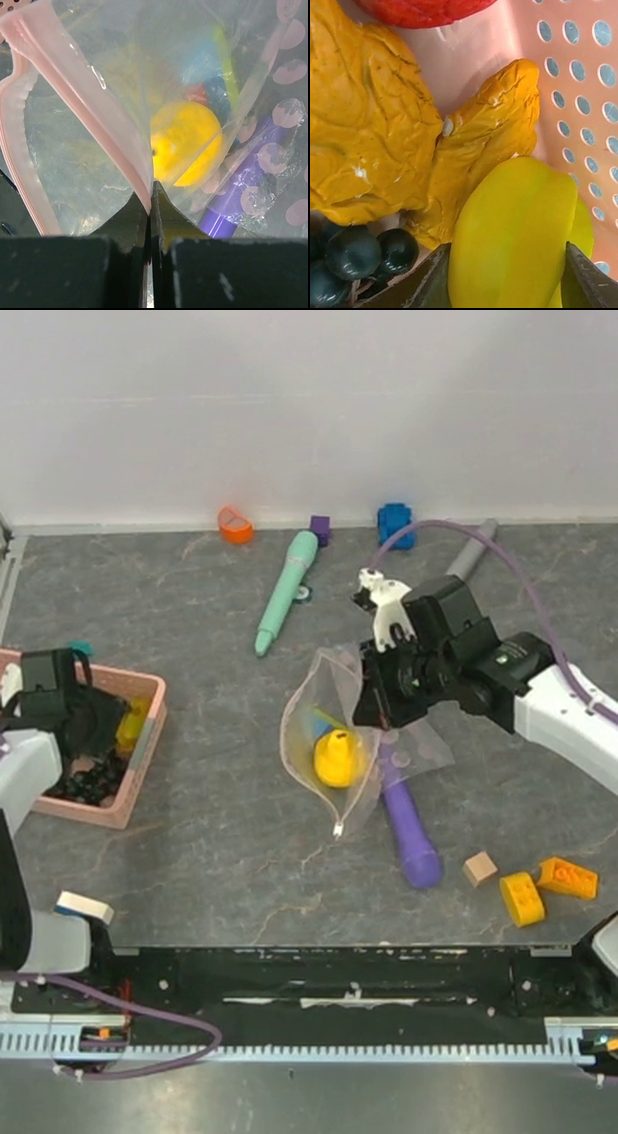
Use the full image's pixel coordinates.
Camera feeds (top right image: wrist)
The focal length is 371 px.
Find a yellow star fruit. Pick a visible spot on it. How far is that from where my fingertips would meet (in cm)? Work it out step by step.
Where the fingertips would meet: pixel (507, 252), depth ≈ 14.9 cm
Yellow star fruit: pixel (512, 231), depth ≈ 12.1 cm
Forward = object depth − fingertip depth = 12.1 − 14.9 = -2.8 cm
Right of the fingertips ≈ 0.2 cm
Down from the fingertips ≈ -1.0 cm
Distance = √(forward² + right² + down²) = √((-2.8)² + 0.2² + (-1.0)²) = 3.0 cm
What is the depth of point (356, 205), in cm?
12.1
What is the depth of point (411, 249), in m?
0.15
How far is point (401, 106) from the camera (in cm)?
11.1
